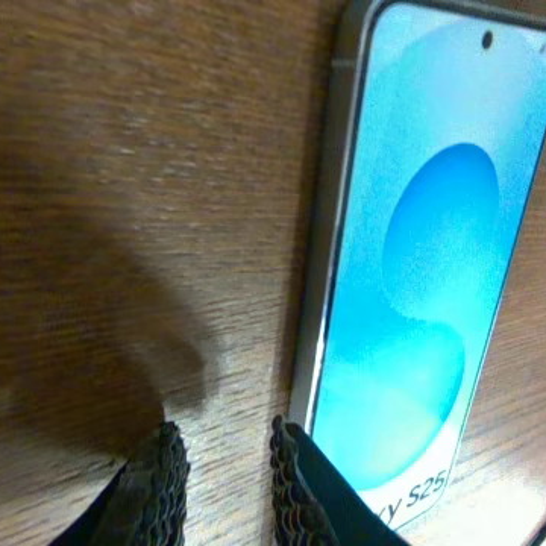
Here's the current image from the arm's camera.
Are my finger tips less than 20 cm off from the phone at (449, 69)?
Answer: yes
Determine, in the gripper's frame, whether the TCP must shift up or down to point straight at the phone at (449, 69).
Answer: up
